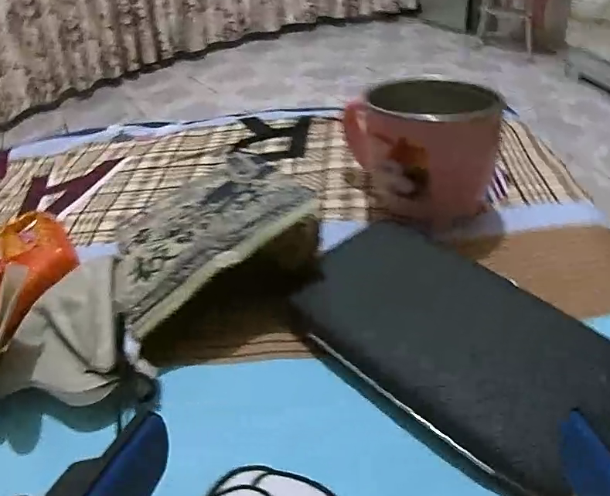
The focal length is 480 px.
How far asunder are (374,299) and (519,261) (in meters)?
0.089

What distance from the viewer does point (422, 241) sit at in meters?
0.226

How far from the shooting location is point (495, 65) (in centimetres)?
193.4

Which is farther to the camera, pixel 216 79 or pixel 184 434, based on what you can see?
pixel 216 79

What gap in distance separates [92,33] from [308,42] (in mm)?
1093

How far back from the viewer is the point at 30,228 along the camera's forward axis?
11.41 inches

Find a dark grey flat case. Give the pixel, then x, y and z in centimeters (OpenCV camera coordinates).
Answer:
[460, 351], at (6.0, 4.0, 17.5)

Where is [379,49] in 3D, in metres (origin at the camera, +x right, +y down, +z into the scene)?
(0.338, -0.959, 2.147)

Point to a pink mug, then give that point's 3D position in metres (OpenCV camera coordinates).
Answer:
(429, 150), at (0.060, -0.048, 0.223)

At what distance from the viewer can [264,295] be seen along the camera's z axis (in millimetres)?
231

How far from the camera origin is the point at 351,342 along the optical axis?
0.187 meters

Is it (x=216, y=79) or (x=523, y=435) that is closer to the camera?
(x=523, y=435)

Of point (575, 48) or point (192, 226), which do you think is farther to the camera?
point (575, 48)

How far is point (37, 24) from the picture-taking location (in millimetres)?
1743

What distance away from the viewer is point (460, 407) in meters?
0.157

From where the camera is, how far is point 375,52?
6.909 ft

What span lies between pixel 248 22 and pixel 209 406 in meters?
2.518

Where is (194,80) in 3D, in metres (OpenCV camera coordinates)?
(-0.503, -0.743, 1.995)

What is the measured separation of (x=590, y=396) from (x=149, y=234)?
220 millimetres

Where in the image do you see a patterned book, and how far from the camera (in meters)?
[212, 235], 0.206 meters
